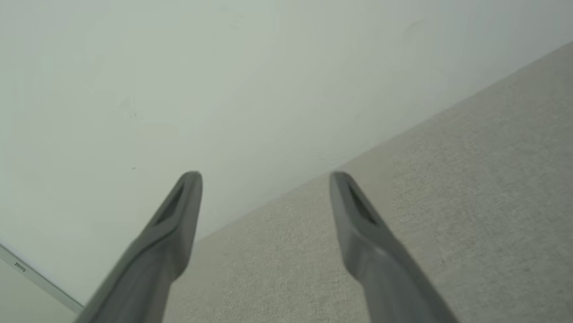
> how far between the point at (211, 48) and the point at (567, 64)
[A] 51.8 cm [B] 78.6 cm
A
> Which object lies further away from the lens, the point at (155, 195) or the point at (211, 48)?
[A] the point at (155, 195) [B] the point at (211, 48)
A
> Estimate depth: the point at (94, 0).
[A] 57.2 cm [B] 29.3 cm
A
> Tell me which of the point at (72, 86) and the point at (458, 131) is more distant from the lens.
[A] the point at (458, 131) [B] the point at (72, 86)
B
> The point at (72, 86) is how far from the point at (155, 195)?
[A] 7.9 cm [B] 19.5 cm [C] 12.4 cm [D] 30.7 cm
D
